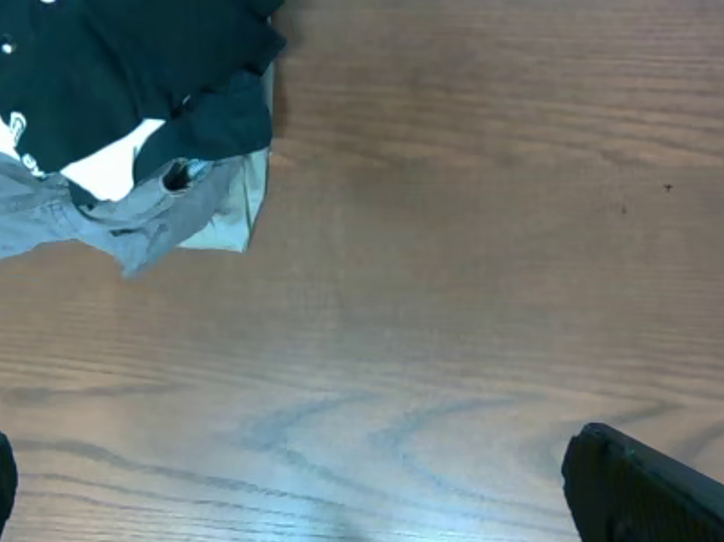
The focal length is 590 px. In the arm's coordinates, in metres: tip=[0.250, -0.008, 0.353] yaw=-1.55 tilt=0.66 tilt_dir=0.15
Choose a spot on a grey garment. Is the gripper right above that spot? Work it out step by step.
Grey garment: pixel (11, 212)
Going straight down, the gripper lands at: (335, 387)
Error right in the image ≈ -0.237 m
Error up in the image ≈ 0.126 m
Image right, in the arm's axes = (cos(yaw), sin(yaw)) = (cos(-1.55), sin(-1.55)) = (0.021, -1.000)
Image up, in the arm's axes = (-sin(yaw), cos(yaw)) = (1.000, 0.021)
Move = error right * image right + error up * image up = -0.237 * (0.021, -1.000) + 0.126 * (1.000, 0.021) = (0.121, 0.240) m
New position = tip + move = (0.250, -0.008) + (0.121, 0.240) = (0.371, 0.232) m
Distance to move = sqrt(0.121^2 + 0.240^2) = 0.269 m
Lined up (within 0.02 m)? 0.269 >= 0.02, so no
